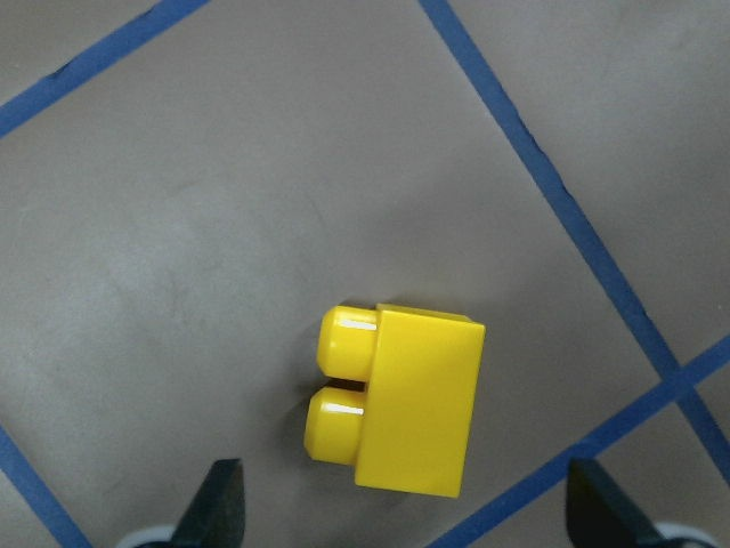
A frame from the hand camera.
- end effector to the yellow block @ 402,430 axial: 2.4 cm
